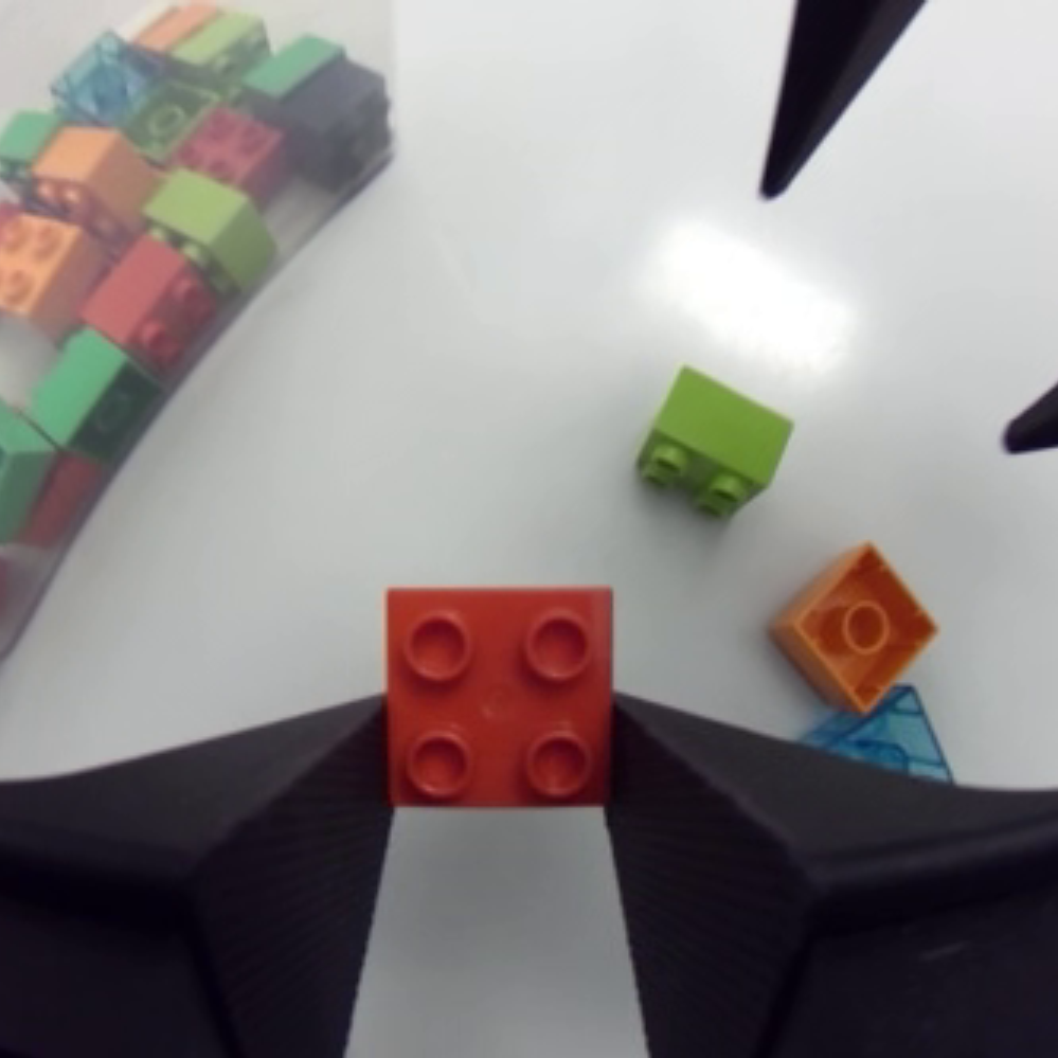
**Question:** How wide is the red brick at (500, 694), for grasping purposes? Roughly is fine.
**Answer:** 3 cm

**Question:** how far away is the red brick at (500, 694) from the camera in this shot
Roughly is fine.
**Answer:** 9 cm

